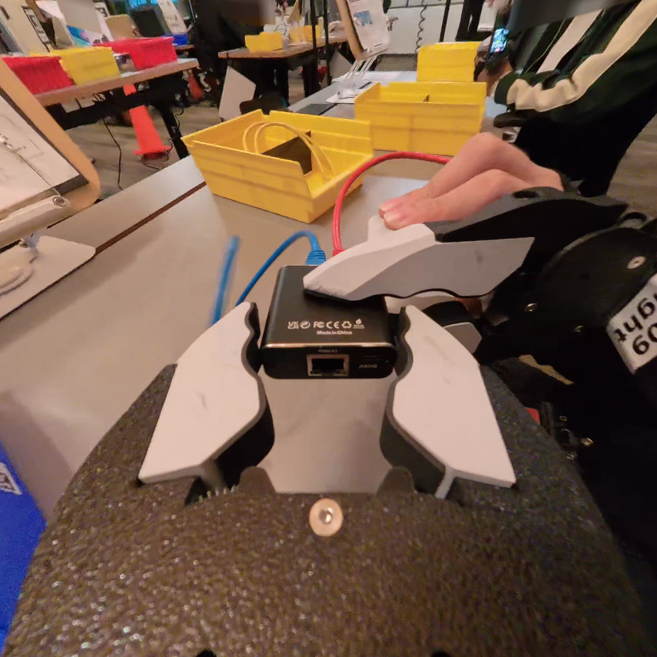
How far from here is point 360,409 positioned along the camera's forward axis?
26.0 centimetres

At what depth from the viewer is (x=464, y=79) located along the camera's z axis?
1153 millimetres

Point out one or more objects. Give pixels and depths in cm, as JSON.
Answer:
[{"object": "grey table", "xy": [149, 284], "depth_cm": 40.0}, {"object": "black switch", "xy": [323, 320], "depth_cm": 11.3}]

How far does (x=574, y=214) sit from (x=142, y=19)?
6624mm

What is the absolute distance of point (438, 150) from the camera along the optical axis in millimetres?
655

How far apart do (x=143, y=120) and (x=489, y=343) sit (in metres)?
3.83

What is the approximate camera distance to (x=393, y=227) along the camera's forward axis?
13.0cm

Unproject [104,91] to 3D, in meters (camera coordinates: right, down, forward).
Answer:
(-1.199, -1.268, 1.475)

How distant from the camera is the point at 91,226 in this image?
0.53 metres

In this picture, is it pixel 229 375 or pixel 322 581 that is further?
pixel 229 375

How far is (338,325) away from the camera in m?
0.11

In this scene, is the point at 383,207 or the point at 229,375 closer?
the point at 229,375

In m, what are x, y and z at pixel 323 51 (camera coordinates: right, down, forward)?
(-0.057, -2.996, 2.977)

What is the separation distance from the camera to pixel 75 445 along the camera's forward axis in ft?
0.83

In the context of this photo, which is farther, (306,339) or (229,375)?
(306,339)

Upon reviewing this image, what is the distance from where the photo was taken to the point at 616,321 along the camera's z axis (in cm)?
13.4

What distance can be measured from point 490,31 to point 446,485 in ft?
11.93

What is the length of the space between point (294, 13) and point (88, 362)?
3.83 metres
